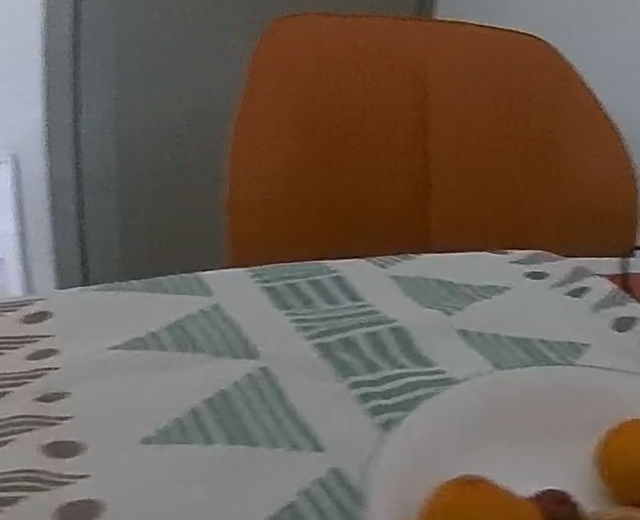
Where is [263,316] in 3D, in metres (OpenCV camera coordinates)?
(-0.033, 0.032, 0.425)

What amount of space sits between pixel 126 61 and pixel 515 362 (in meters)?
1.351

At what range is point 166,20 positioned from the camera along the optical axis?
1.528m

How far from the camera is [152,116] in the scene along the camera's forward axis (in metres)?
1.591

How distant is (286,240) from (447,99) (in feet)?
0.858

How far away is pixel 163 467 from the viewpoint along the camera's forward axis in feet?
0.965

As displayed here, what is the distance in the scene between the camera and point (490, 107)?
2.630 feet

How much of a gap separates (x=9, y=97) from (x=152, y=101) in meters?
0.318

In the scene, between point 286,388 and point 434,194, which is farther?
point 434,194

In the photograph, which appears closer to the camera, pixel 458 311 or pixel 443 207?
pixel 458 311

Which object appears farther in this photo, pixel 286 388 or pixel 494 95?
pixel 494 95

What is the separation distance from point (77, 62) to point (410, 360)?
1.339 meters

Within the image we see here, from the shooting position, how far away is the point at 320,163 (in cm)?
70.5

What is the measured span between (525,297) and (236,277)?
0.188 meters

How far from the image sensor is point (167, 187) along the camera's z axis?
1657 mm

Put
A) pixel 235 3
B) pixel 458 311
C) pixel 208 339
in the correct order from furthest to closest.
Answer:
pixel 235 3 → pixel 458 311 → pixel 208 339

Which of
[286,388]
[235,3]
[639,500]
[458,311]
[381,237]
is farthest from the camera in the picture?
[235,3]

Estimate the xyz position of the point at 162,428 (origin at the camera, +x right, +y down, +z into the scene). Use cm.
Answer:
(-7.2, 7.3, 32.0)

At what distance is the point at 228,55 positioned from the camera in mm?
1601

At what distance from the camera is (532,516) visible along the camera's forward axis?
226 millimetres

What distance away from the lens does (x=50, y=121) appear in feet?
4.974

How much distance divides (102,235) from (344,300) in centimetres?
130.1

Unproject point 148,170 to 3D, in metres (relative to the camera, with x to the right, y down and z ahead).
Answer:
(-0.386, -0.210, 1.630)
